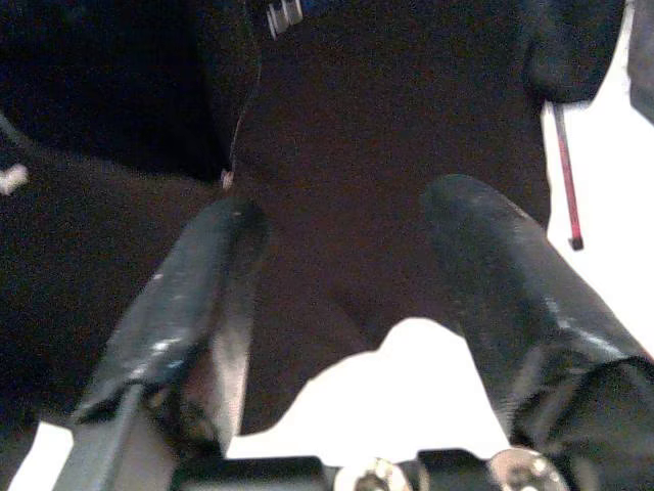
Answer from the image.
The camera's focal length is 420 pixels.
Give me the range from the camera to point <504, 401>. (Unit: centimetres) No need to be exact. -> 7 centimetres.
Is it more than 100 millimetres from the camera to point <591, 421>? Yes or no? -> No.
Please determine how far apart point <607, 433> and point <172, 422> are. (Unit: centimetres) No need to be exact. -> 7 centimetres.
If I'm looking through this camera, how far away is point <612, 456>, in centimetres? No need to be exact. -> 6 centimetres.
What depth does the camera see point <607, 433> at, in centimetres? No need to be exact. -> 6 centimetres.
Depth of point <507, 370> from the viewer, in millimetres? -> 66 millimetres.
